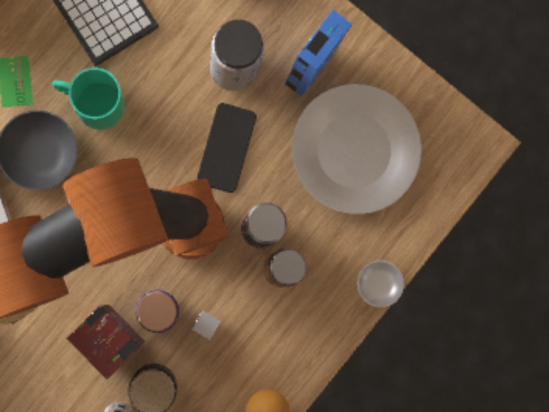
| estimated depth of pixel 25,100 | 4.7 ft. |
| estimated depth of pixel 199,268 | 4.7 ft. |
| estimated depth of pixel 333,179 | 4.9 ft. |
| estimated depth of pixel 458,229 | 7.9 ft. |
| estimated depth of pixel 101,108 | 4.8 ft. |
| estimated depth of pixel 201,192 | 4.2 ft. |
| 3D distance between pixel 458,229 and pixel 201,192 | 4.3 ft. |
